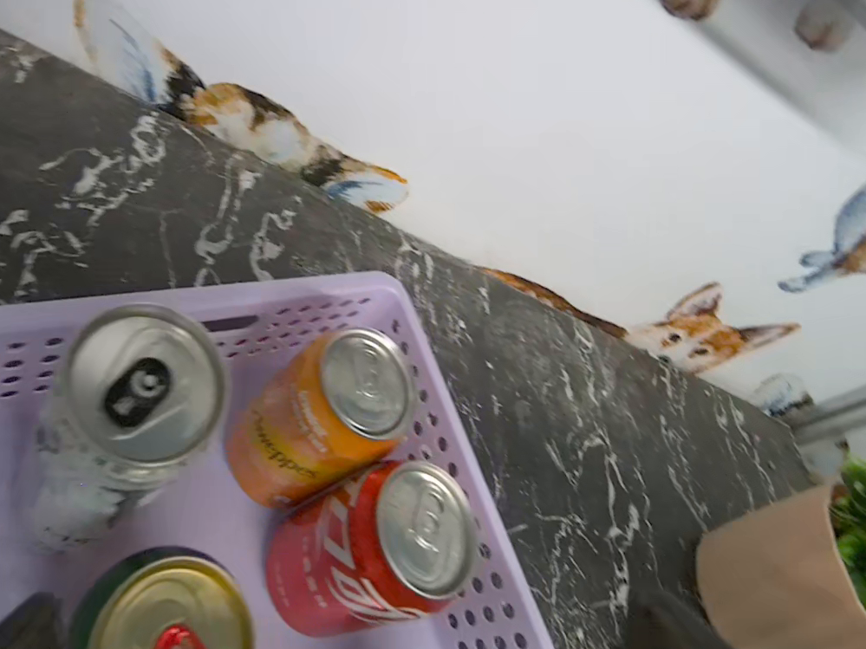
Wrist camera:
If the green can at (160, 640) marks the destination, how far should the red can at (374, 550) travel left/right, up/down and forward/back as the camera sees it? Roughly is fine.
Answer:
left: 7 centimetres, down: 0 centimetres, back: 6 centimetres
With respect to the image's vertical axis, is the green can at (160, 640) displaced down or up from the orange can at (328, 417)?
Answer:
down
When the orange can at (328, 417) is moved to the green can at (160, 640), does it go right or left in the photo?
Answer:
left
